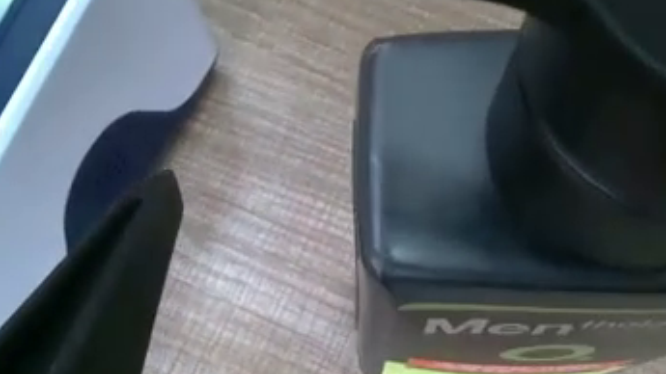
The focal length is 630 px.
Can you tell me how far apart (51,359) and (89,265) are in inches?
0.64

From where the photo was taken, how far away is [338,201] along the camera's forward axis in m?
0.180

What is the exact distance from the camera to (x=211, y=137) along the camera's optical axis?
191 millimetres

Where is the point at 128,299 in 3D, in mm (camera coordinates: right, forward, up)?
(-30, 95, -17)

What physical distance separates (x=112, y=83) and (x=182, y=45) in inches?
1.16

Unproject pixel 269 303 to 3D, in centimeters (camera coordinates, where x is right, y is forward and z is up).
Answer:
(-1.7, 16.9, -3.1)

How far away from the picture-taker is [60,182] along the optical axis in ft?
0.487

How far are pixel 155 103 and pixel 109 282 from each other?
0.092 m

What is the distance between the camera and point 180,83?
0.184 meters

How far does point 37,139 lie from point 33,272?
0.104 ft

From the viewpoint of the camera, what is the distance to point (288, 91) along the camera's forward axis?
0.196 m

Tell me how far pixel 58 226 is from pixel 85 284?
6.6 centimetres

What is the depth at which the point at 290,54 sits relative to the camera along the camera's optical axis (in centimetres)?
20.0

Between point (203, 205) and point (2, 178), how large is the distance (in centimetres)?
5.9

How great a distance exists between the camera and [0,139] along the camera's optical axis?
5.12 inches

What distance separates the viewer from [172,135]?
0.189 m

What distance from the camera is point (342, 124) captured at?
7.49 inches

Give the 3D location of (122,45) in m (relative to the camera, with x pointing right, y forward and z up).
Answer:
(-0.050, 0.157, 0.034)
